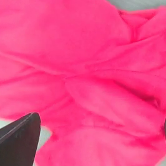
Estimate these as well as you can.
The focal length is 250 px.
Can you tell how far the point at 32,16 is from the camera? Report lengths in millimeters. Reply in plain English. 424 mm.
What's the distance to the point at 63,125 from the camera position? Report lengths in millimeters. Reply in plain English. It's 417 mm away.
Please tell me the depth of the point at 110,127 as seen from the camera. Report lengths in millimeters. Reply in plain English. 399 mm.
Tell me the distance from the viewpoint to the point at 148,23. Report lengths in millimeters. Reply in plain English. I'd say 385 mm.
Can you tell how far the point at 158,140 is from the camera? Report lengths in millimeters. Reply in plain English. Maybe 382 mm.
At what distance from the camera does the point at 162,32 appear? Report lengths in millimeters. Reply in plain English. It's about 383 mm away.
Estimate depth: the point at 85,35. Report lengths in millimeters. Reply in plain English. Depth: 408 mm.
